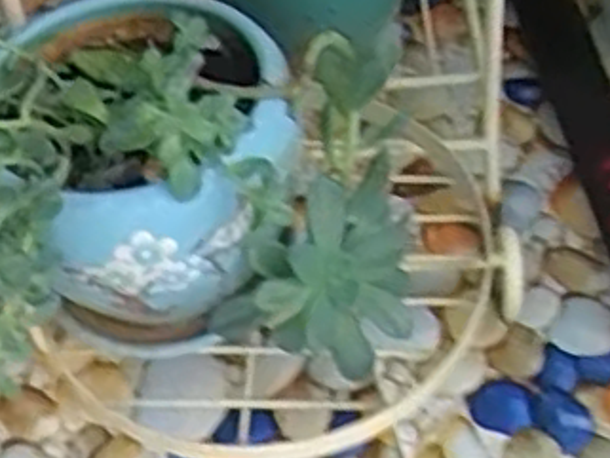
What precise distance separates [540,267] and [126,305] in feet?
0.818

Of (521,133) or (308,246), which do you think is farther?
(521,133)

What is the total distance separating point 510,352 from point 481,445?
0.177ft

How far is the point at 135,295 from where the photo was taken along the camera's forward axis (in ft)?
1.454

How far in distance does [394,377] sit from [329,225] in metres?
0.137

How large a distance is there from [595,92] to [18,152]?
1.227ft

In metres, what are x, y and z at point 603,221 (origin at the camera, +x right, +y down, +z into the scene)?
(0.161, -0.004, 0.588)

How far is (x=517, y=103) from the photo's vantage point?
2.200 ft

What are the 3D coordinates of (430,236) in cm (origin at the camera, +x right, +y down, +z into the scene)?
(6.9, 0.4, 60.3)

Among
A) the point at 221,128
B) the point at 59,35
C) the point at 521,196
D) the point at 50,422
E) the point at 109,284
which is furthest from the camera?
the point at 521,196

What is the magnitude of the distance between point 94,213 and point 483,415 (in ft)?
0.770

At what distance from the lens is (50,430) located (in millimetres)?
557

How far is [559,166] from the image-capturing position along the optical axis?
0.624m

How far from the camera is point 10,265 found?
1.209 ft

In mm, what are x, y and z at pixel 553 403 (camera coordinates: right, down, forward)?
(124, 87, 543)

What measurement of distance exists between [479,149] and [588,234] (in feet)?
0.255

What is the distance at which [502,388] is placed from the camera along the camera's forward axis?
551 mm

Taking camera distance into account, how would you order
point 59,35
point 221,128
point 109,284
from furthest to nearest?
point 59,35 → point 109,284 → point 221,128

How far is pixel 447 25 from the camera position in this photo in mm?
708

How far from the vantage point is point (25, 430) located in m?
0.559

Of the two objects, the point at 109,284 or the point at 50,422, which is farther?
the point at 50,422

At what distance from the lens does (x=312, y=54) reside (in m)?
0.451

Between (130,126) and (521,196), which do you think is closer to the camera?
(130,126)
